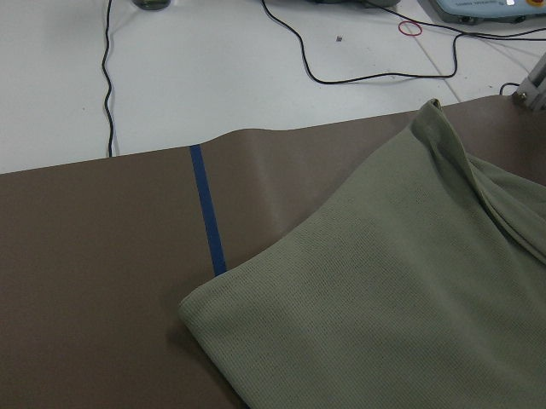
Tell me how far into the scene the surface at (14,365) sits, measured from the camera.
roughly 27.4 cm
which one closer to camera, the surface at (85,158) or the surface at (476,32)?
the surface at (85,158)
From the viewpoint of this shot, is the surface at (426,344) under 10 cm away? Return a boolean.
false
Tell me if the surface at (90,189) is nearer to the camera than 20 cm. Return a boolean.
false
